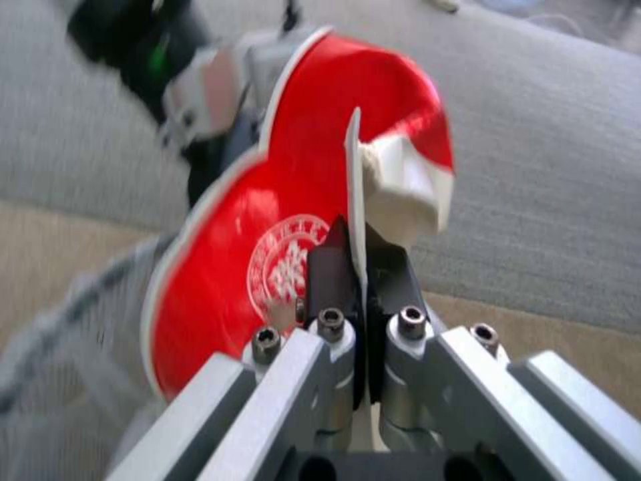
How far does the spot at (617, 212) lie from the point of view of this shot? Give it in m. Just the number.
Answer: 1.022
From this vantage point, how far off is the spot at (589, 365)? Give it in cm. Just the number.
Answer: 66.2
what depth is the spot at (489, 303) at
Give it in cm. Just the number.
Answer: 71.9
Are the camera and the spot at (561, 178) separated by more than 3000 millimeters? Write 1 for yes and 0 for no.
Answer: 0
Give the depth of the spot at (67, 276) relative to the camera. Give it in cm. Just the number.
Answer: 54.1
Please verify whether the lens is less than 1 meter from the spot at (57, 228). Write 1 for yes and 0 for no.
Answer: 1
